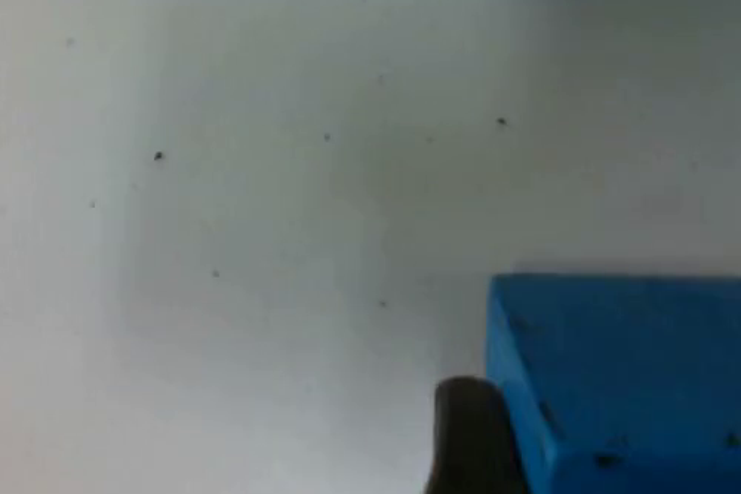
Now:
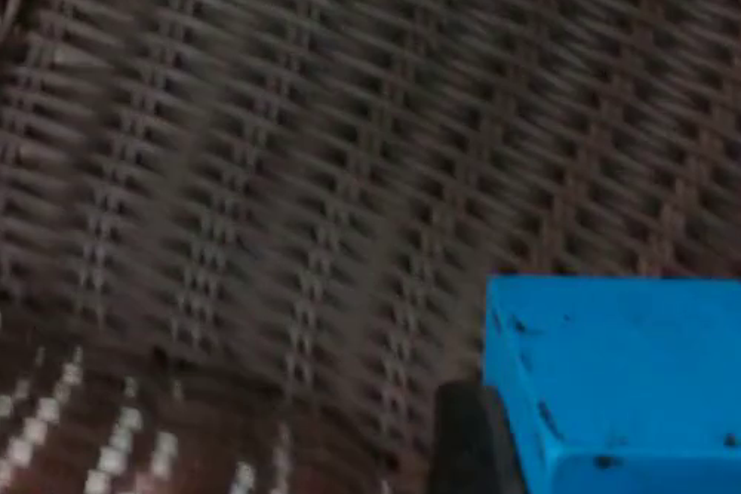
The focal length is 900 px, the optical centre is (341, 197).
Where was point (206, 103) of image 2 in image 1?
out of view
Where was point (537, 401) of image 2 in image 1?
on the gripper
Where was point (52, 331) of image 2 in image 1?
out of view
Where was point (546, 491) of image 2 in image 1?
on the gripper
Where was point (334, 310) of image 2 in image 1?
out of view
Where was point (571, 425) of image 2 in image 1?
on the gripper
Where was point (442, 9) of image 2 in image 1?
out of view
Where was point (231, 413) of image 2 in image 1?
out of view
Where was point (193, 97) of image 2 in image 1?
out of view
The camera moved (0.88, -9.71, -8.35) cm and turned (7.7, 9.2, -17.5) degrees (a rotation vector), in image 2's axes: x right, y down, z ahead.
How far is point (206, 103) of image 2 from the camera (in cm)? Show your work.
In image 1: out of view, so can't triangulate
Depth by eye ~ 19.2 cm
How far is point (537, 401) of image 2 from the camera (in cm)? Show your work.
In image 1: it moves with the camera, so can't triangulate
Depth by eye ~ 9.0 cm
